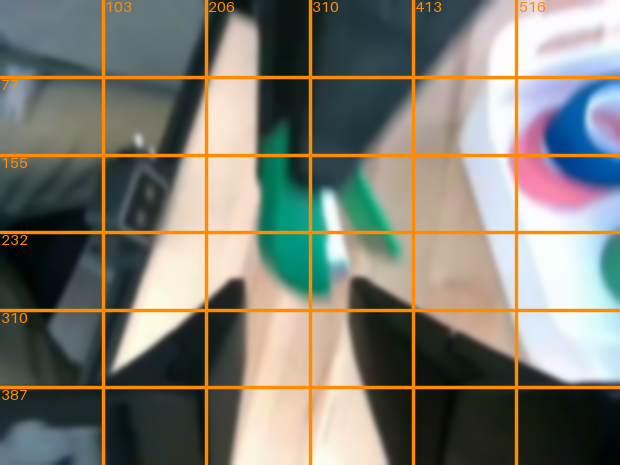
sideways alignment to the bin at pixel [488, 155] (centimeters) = right 12
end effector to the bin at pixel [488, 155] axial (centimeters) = 14
